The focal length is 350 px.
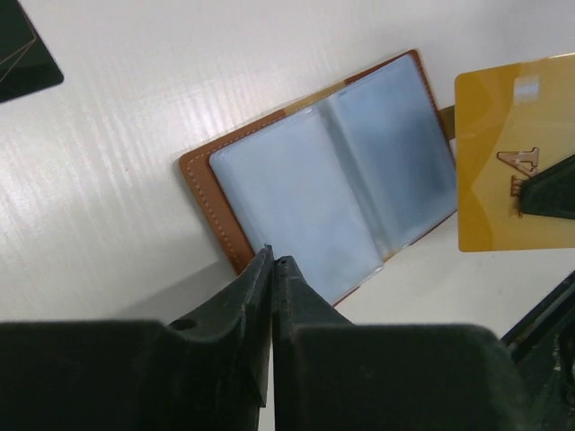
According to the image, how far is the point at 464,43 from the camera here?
23.9cm

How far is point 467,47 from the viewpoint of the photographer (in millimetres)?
240

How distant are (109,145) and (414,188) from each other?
157 millimetres

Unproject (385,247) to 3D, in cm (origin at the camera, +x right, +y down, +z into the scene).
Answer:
(5.4, 1.6, 19.8)

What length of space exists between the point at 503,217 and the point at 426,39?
0.129 meters

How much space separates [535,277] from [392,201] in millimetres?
188

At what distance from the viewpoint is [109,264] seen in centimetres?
14.1

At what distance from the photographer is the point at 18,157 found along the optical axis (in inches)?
4.95

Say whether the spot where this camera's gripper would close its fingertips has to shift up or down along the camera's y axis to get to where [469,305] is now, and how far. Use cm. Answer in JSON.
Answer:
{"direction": "down", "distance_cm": 4.3}

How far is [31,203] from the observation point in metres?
0.128

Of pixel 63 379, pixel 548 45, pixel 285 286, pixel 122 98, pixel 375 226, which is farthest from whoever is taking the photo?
pixel 548 45

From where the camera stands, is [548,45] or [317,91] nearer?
[317,91]

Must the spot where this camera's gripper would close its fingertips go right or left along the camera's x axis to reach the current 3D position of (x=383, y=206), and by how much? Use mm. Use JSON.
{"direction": "right", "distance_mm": 58}

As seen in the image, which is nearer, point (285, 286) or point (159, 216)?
point (285, 286)

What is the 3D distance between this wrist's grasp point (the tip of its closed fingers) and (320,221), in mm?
41

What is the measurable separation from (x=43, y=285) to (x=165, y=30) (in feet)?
0.372

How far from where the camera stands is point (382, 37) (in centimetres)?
20.4

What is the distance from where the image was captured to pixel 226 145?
160mm

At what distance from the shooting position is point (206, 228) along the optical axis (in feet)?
0.522

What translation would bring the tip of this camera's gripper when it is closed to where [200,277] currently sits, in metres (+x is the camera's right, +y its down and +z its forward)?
(-0.034, 0.007, 0.009)

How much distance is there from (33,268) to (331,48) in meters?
0.171

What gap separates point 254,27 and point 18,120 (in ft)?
0.351

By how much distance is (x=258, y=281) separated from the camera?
0.112 meters

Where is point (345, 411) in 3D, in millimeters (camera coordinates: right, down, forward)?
(5, 16, 29)

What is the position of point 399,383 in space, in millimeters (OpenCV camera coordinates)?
(9, 14, 30)

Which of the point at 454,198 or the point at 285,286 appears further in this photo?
the point at 454,198

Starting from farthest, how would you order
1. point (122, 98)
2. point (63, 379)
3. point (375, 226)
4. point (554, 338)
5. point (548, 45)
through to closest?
point (554, 338), point (548, 45), point (375, 226), point (122, 98), point (63, 379)
